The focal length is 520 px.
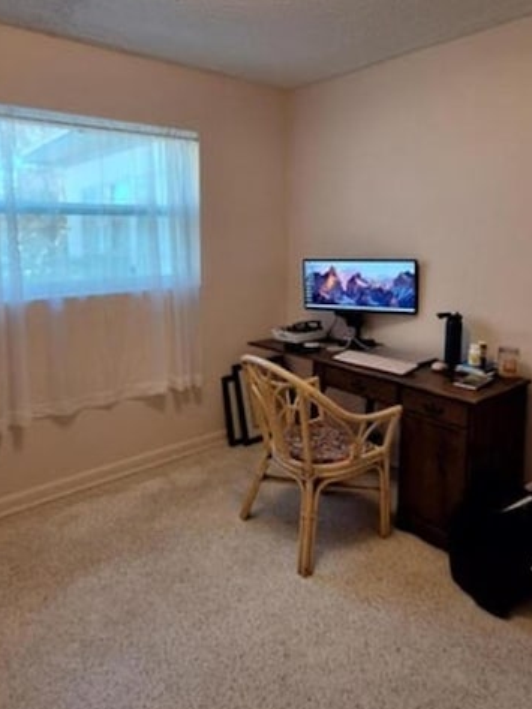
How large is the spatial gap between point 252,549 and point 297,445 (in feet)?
1.62

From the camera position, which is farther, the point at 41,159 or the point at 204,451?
the point at 204,451

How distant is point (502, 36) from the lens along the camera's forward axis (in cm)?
230

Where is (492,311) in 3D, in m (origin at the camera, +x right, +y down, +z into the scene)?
(1.10, -0.23, 2.58)

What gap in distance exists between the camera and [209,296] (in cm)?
322

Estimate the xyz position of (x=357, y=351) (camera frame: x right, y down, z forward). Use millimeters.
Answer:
(508, -41, 2969)

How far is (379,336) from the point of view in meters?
3.11

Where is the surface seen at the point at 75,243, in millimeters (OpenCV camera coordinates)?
(-989, -587, 2592)

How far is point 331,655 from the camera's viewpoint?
1.83 meters

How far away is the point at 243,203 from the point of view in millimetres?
3280

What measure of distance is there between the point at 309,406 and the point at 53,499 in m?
1.48

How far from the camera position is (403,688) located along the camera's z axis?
172 cm

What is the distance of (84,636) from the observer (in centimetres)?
190

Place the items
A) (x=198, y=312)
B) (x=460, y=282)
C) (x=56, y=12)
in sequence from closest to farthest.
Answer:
(x=56, y=12)
(x=460, y=282)
(x=198, y=312)

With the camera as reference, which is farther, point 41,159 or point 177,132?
point 177,132

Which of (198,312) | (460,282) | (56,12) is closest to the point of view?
(56,12)

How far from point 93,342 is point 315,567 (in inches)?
60.8

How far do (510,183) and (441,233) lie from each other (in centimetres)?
42

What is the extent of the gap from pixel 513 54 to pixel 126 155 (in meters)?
1.96

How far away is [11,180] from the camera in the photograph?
231 cm

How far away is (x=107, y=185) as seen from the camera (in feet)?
8.64

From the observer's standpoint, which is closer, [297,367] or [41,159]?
[41,159]

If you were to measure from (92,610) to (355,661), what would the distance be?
95 centimetres
